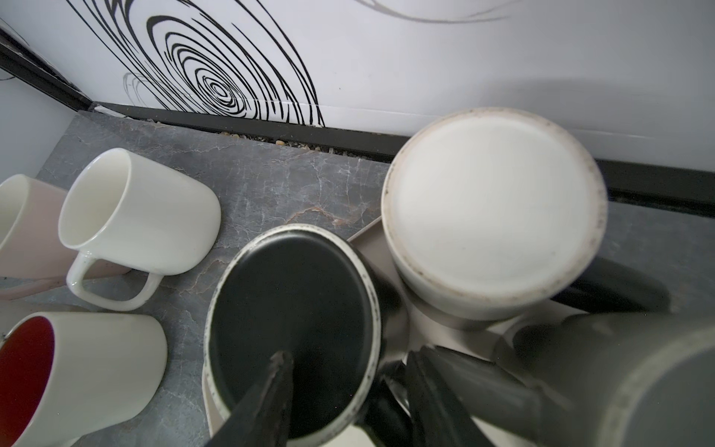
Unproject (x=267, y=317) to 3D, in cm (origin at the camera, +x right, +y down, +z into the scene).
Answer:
(-3.3, 3.7, 10.2)

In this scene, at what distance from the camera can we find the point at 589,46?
13.2 cm

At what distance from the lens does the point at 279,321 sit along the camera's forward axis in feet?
0.329

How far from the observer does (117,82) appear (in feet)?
1.335

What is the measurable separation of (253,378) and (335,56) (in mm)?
214

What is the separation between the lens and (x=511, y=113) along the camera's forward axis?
0.089 m

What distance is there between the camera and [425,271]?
8.3cm

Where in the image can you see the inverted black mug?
(289, 302)

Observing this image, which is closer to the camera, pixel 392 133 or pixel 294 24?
pixel 294 24

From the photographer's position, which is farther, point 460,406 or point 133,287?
point 133,287

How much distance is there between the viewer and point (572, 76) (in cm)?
14.7

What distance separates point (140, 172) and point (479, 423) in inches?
11.12

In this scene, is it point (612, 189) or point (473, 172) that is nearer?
point (473, 172)

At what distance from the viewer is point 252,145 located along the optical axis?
0.285 metres

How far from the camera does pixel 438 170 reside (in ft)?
0.301

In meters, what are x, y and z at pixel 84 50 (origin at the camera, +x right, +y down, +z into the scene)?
(-0.387, -0.236, 0.364)

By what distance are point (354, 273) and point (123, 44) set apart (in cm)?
42.1

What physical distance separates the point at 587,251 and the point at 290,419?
10.5 cm
